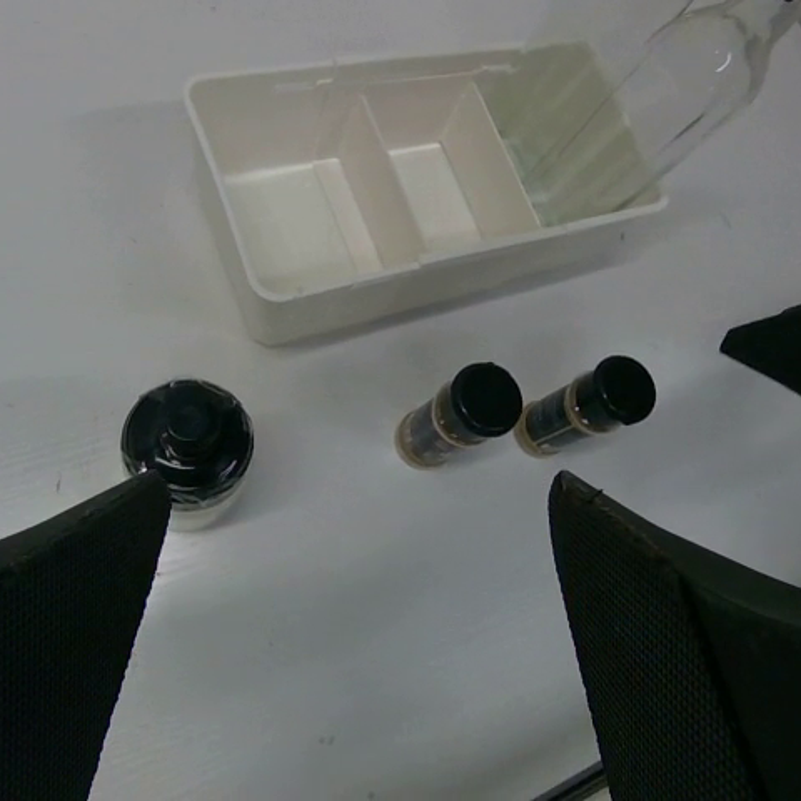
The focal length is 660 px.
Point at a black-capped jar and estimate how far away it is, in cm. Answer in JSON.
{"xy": [474, 409], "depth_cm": 34.0}
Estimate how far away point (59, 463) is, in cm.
37.3
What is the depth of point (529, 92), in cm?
47.3
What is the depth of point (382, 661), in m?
0.395
